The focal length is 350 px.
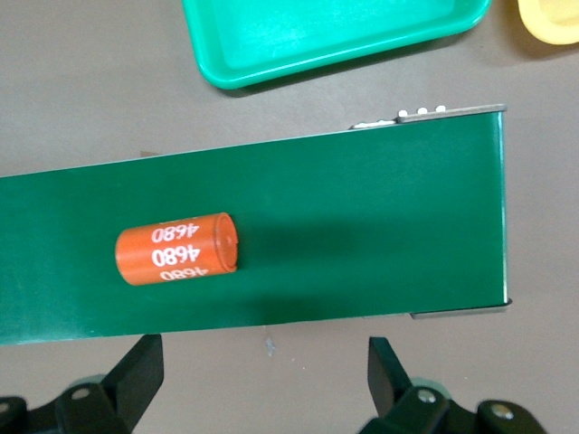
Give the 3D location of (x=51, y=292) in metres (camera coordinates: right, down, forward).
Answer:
(-0.208, 0.064, 0.300)

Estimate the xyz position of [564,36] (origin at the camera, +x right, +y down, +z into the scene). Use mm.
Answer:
(217, -145, 278)

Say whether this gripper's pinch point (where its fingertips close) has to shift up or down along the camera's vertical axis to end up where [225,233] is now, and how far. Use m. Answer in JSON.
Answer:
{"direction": "up", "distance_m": 0.049}

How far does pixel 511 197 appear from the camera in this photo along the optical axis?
32.8cm

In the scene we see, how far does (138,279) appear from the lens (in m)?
0.261

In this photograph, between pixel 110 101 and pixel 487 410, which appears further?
pixel 110 101

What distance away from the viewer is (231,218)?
0.278m

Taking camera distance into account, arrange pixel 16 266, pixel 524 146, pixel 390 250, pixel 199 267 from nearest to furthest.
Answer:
pixel 199 267, pixel 390 250, pixel 16 266, pixel 524 146

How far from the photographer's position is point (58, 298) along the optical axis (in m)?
0.300

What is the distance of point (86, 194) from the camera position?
11.20 inches

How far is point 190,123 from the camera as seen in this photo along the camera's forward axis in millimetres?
341

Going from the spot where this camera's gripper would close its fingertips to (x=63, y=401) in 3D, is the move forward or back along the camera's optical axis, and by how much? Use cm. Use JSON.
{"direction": "back", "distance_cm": 6.2}

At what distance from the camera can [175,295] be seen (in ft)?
0.956

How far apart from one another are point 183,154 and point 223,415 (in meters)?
0.297

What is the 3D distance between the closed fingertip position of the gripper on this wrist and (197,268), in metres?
0.106

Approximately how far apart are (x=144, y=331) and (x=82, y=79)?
9.91 inches

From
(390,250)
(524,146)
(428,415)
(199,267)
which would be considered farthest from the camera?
(524,146)

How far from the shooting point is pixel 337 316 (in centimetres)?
28.3

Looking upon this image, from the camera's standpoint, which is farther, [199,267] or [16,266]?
[16,266]

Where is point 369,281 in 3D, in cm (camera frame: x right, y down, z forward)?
(6.2, 5.0, 27.8)

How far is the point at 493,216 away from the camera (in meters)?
0.267

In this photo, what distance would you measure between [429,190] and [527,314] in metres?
0.192

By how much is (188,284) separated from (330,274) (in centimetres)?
11.7

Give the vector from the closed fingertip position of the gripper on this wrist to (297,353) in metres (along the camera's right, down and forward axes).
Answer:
(0.017, 0.084, 0.208)

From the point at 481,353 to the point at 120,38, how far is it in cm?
47.5

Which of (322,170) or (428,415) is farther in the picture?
(322,170)

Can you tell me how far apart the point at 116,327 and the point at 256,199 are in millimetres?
167
